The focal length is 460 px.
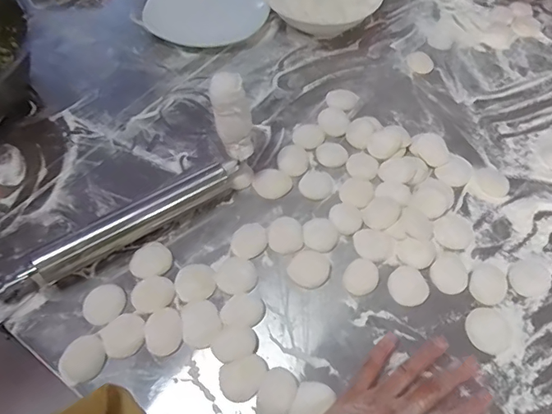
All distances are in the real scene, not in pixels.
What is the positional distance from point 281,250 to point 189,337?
12.5 cm

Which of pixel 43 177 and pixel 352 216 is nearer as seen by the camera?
pixel 352 216

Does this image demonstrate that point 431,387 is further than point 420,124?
No

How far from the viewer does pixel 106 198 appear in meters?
0.546

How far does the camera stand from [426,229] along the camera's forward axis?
488 mm

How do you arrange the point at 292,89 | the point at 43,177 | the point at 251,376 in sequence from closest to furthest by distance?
the point at 251,376, the point at 43,177, the point at 292,89

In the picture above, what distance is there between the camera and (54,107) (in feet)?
2.095

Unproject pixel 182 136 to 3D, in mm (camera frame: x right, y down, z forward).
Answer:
(-116, -88, 586)

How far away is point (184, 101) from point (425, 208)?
343mm

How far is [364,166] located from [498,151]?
0.175 meters

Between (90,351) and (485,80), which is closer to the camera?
(90,351)

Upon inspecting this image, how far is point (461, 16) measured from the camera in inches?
27.90

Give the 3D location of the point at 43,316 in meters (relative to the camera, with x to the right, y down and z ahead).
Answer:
(-0.226, 0.107, 0.468)

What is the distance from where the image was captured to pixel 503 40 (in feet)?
2.217

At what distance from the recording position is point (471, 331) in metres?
0.431

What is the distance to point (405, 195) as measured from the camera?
1.688ft

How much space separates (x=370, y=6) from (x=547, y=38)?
0.285 metres

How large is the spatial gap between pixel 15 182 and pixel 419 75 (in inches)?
21.16

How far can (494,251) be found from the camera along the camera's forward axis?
47.8 cm

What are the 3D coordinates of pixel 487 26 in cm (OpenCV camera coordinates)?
(33.0, -28.2, 69.2)

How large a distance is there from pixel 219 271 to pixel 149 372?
0.372ft

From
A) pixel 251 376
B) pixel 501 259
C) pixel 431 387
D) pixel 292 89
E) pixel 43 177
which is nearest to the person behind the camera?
pixel 431 387

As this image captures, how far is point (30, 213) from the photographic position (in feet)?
1.775
